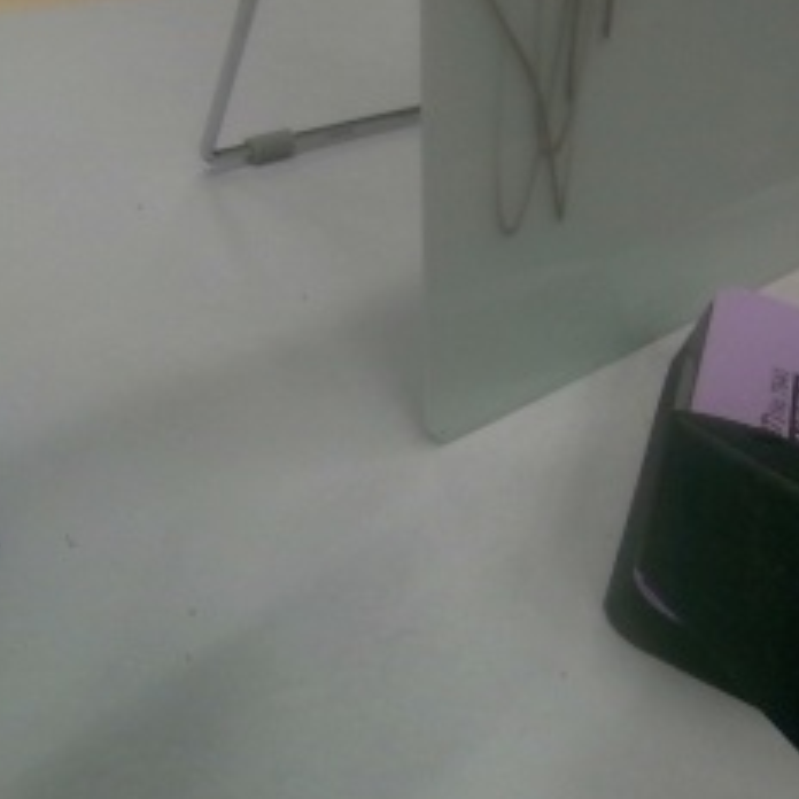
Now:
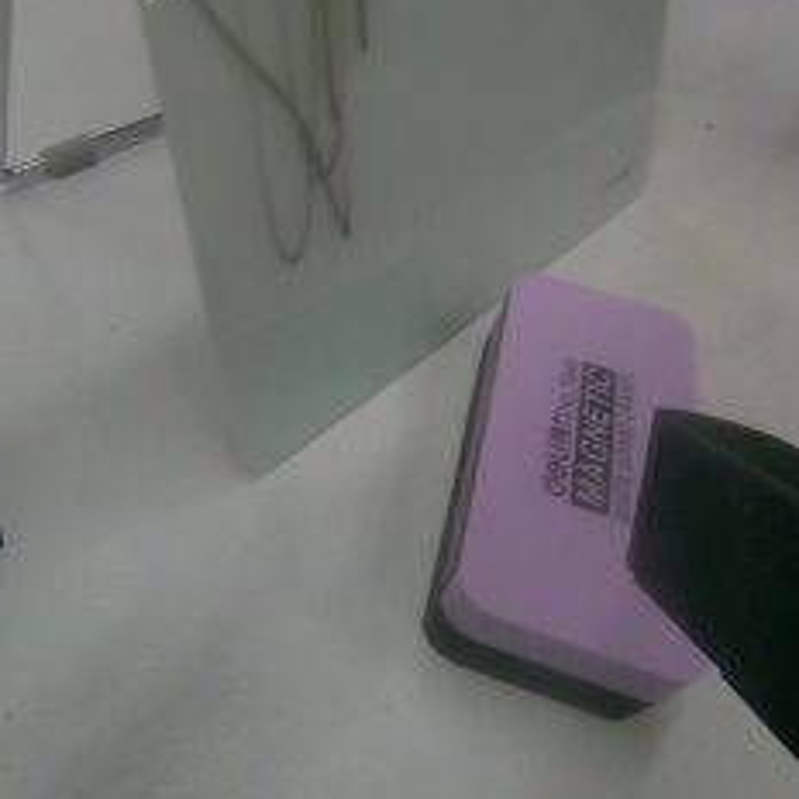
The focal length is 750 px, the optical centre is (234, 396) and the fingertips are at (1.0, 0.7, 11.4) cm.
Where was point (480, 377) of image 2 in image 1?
[672, 382]
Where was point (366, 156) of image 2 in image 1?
[592, 142]
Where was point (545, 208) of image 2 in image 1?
[749, 235]
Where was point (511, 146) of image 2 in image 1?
[725, 162]
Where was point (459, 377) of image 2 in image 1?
[645, 385]
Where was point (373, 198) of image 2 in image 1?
[591, 183]
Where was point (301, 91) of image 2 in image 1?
[544, 66]
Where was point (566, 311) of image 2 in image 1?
[776, 327]
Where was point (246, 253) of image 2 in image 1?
[469, 217]
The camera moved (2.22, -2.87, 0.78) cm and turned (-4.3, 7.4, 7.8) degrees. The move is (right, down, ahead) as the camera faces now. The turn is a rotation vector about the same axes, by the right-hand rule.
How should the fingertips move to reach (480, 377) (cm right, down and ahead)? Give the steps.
Match in image 1: (672, 382)
Lens distortion: small
Corrected for the turn = (672, 382) rotated by (4.3, -7.4, -7.8) degrees = (544, 278)
Disparity in y = 278 - 377 = -99 px
Pixels from centre = 278 - 396 = -118 px
Depth = (focal length × move down - pixels from centre × move ahead) / disparity = (750 × (-2.87) - (-118) × 0.78) / (-99) = (-2152.5 - (-92.04)) / (-99) = -2060.46 / (-99) = 20.8 cm
Right of the camera = (x - centre x) × depth / focal length = (480 - 234) × 20.8 / 750 = 6.8 cm
Down from the camera = (y - centre y) × depth / focal length = (377 - 396) × 20.8 / 750 = -0.5 cm
Offset = (right, down, depth) - fingertips = (6.8, -0.5, 20.8) - (1.0, 0.7, 11.4) = (5.8, -1.2, 9.4) cm
Between the fingers? no
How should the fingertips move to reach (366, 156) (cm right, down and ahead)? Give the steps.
Match in image 1: (592, 142)
Lens distortion: small
Corrected for the turn = (592, 142) rotated by (4.3, -7.4, -7.8) degrees = (448, 52)
Disparity in y = 52 - 156 = -104 px
Pixels from centre = 52 - 396 = -344 px
Depth = (focal length × move down - pixels from centre × move ahead) / disparity = (750 × (-2.87) - (-344) × 0.78) / (-104) = (-2152.5 - (-268.32)) / (-104) = -1884.18 / (-104) = 18.1 cm
Right of the camera = (x - centre x) × depth / focal length = (366 - 234) × 18.1 / 750 = 3.2 cm
Down from the camera = (y - centre y) × depth / focal length = (156 - 396) × 18.1 / 750 = -5.8 cm
Offset = (right, down, depth) - fingertips = (3.2, -5.8, 18.1) - (1.0, 0.7, 11.4) = (2.2, -6.5, 6.7) cm
Between the fingers? no
